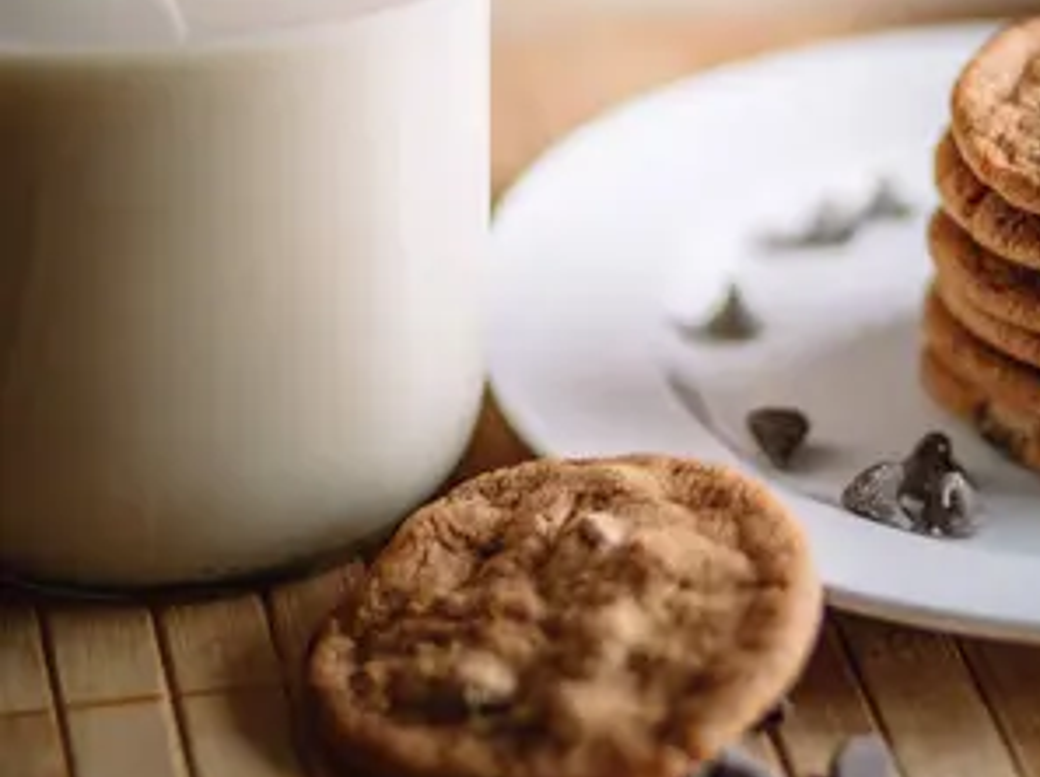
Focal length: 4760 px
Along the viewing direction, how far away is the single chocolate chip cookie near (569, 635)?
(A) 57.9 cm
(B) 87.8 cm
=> (A)
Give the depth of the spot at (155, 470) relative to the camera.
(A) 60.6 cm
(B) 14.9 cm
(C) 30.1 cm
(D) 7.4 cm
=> (A)
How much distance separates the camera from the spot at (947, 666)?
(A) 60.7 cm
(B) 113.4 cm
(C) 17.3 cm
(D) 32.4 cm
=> (A)
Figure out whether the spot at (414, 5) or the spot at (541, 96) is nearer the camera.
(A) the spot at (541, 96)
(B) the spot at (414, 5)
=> (B)
